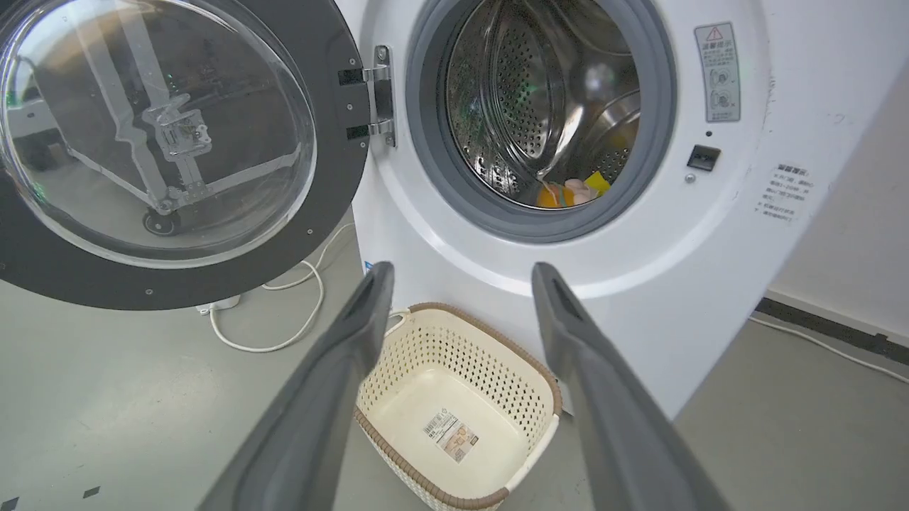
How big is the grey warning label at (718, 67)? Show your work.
True size ~ 8.1 cm
Endpoints: (713, 24), (726, 122)
Size in the image = sqrt((726 - 713)**2 + (122 - 24)**2) = 99 px
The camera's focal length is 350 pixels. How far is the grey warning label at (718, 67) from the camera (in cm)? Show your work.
Depth = focal length * true size / size in the image = 350 * 8.1 / 99 = 28.6 cm
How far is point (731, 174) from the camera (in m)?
0.315
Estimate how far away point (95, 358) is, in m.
0.700
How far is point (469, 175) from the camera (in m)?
0.566
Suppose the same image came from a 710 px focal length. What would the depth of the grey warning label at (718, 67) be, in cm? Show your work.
Depth = focal length * true size / size in the image = 710 * 8.1 / 99 = 58.1 cm
